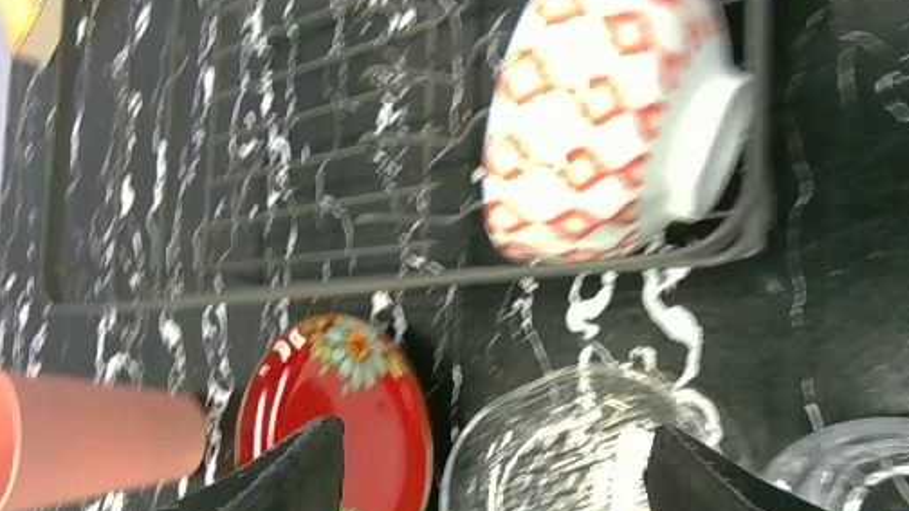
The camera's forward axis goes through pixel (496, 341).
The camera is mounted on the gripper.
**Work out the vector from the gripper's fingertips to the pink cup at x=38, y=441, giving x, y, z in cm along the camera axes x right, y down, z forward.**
(-25.4, 3.6, 24.2)

